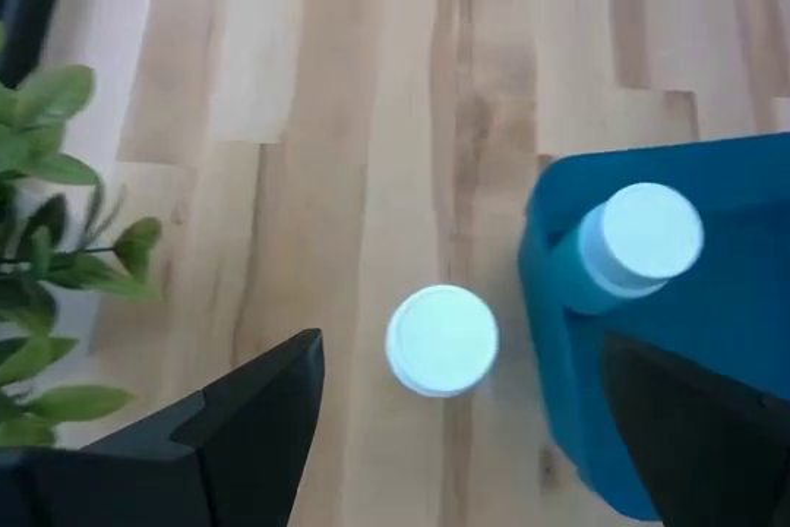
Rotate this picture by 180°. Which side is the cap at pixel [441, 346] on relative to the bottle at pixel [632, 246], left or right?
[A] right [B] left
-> [A] right
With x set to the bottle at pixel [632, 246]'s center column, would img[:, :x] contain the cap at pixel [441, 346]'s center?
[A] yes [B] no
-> [A] yes
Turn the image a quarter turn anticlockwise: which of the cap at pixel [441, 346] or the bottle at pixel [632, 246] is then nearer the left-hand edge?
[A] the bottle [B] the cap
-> [A] the bottle
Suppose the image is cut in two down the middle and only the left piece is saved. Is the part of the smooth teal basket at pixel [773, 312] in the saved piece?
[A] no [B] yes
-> [A] no
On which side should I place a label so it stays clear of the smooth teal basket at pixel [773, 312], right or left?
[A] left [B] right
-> [A] left
